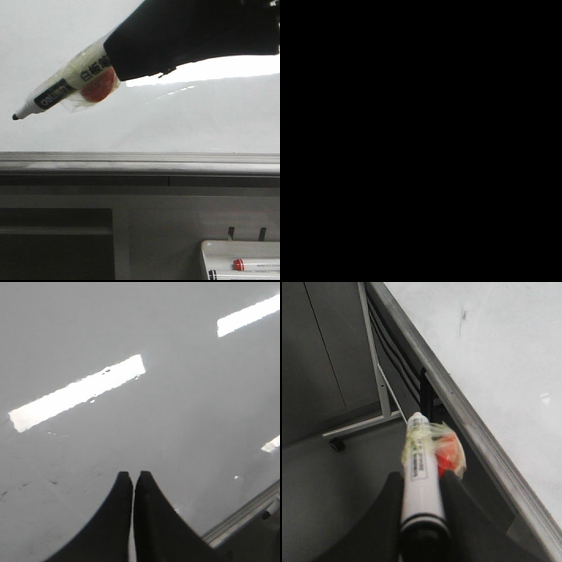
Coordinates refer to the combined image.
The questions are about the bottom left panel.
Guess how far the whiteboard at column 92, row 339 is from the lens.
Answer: 40.7 centimetres
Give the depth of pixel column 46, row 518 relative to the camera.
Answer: 30.7 centimetres
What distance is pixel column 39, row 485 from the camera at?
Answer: 31.8 centimetres
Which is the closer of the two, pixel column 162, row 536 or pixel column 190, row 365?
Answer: Pixel column 162, row 536
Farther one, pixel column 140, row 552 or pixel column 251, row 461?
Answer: Pixel column 251, row 461
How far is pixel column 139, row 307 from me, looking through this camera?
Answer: 45.1 centimetres
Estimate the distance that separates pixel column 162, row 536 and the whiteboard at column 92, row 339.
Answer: 37.2 centimetres
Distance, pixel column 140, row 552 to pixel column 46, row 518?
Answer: 24.9 centimetres
